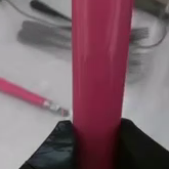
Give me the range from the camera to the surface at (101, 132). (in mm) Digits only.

94

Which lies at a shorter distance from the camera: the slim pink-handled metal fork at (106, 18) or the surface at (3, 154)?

slim pink-handled metal fork at (106, 18)

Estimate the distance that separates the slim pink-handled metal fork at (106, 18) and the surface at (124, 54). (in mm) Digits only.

12

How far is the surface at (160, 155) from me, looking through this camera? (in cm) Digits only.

8.1

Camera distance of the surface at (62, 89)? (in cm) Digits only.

50.5

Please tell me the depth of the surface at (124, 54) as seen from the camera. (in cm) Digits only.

8.8

